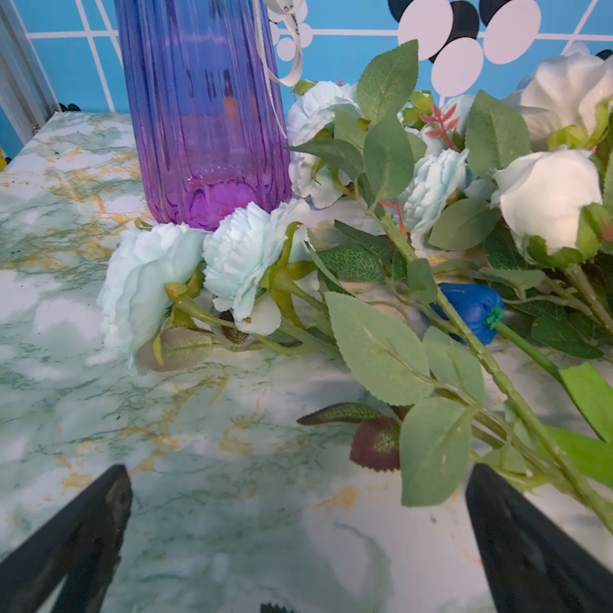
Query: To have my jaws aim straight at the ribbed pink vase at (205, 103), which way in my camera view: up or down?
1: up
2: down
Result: 1: up
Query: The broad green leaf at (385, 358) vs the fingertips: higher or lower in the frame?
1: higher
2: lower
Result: 1: higher
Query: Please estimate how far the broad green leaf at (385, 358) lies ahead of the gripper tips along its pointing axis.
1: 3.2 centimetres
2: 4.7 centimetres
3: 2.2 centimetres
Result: 2: 4.7 centimetres
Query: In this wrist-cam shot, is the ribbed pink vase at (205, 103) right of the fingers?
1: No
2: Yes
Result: 1: No
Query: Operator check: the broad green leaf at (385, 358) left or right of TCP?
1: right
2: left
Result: 1: right
